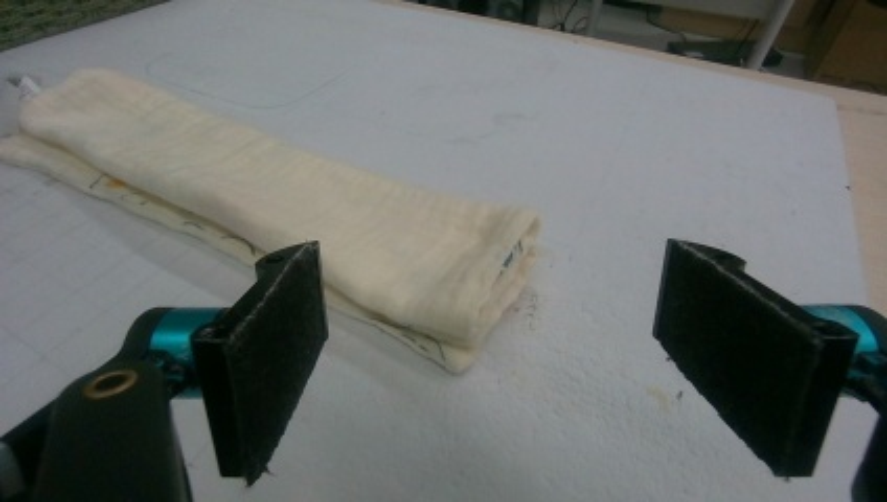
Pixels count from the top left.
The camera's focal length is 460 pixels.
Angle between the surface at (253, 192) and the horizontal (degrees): 18
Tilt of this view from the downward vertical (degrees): 45
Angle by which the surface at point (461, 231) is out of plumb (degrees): 82
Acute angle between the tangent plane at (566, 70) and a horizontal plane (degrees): 0
